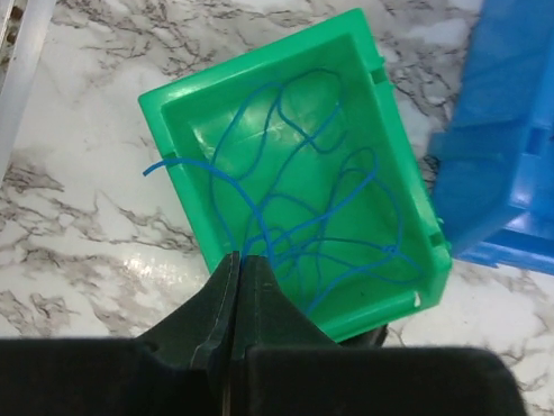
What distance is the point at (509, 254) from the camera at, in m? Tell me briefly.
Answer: In camera coordinates, the point at (509, 254) has a depth of 0.259 metres.
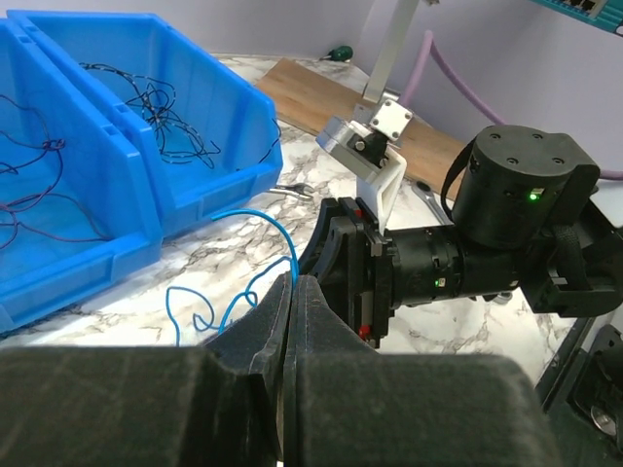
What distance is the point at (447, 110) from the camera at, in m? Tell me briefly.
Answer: In camera coordinates, the point at (447, 110) has a depth of 0.816 metres.
